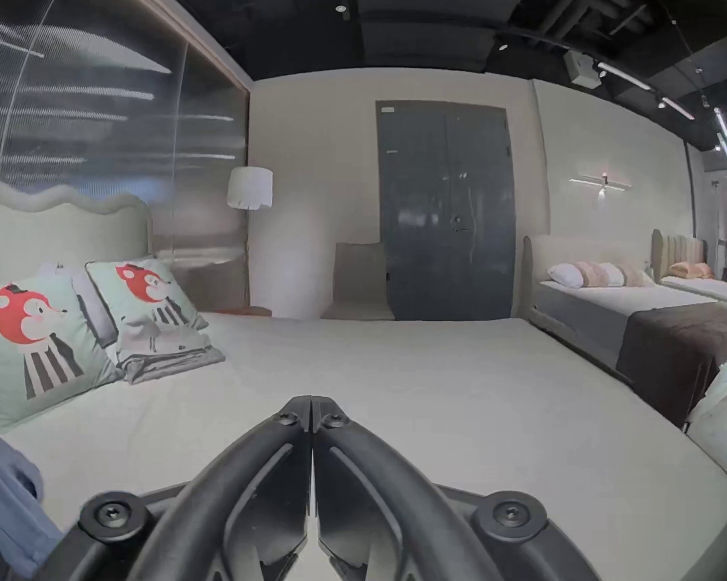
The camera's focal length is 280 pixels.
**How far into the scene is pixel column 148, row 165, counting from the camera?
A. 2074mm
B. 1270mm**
B

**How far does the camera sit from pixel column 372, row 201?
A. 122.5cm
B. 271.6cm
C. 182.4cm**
B

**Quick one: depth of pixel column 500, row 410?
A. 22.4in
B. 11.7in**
A

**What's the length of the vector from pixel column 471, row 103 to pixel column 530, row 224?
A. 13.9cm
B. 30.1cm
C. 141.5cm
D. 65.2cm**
C

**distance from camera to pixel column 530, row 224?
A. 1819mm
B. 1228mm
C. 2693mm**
C

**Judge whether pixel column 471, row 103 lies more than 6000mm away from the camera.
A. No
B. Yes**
A

